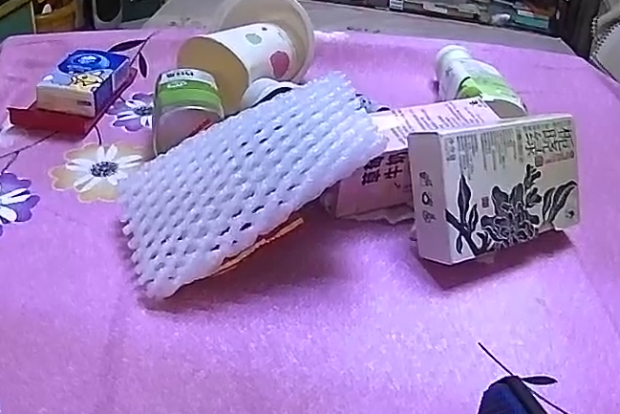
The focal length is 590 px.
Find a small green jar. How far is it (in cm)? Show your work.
Location: (188, 108)
Opposite edges: (153, 110), (223, 110)
Size in pixels = 223 - 153 = 70 px
Real size ≈ 4.7 cm
Depth = focal length * real size / size in pixels = 590 * 4.7 / 70 = 39.6 cm
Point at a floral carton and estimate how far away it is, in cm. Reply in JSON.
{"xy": [499, 189], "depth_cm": 30.9}
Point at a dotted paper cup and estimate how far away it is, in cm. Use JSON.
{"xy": [250, 55], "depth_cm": 42.6}
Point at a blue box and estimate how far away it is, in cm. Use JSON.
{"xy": [83, 79], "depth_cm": 45.7}
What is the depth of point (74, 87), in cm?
44.8
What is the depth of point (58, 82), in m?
0.452
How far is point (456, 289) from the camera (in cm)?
31.5
